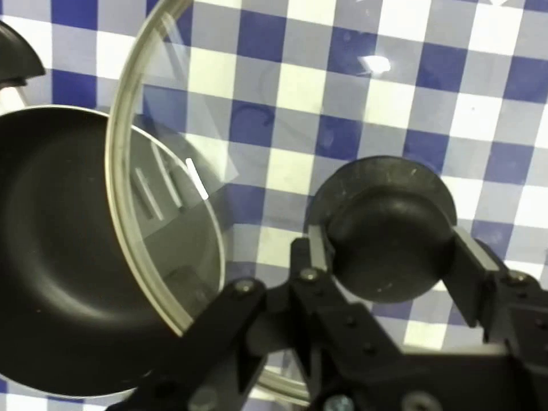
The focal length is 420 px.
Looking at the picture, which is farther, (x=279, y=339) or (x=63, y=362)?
(x=63, y=362)

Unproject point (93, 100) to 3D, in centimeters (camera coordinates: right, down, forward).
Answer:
(-17.4, -10.2, 42.3)

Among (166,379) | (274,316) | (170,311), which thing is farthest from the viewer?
(170,311)

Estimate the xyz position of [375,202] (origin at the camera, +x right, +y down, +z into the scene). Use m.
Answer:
(0.038, -0.001, 0.153)

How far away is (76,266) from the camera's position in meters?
0.460

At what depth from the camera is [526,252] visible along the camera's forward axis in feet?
1.394

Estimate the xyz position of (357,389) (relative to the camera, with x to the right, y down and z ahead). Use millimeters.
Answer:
(16, 36, 80)

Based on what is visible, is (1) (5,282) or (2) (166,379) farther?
(1) (5,282)

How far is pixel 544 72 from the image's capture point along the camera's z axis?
15.06 inches

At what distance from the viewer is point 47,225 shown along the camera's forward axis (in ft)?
1.481

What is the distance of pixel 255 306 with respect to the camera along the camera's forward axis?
11.0 centimetres

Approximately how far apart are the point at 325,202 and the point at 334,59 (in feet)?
0.871

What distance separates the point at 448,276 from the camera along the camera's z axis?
0.155 meters

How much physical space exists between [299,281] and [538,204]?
39.4 cm

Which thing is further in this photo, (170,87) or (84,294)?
(84,294)

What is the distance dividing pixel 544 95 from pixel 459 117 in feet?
0.274

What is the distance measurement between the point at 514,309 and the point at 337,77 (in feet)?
1.101

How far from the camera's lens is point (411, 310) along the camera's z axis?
0.447m

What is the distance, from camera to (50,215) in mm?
448

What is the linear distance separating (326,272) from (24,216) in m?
0.418

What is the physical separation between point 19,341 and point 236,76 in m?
0.330

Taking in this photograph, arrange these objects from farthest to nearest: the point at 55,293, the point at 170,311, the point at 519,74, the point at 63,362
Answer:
the point at 55,293
the point at 63,362
the point at 519,74
the point at 170,311

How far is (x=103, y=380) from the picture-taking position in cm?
40.8
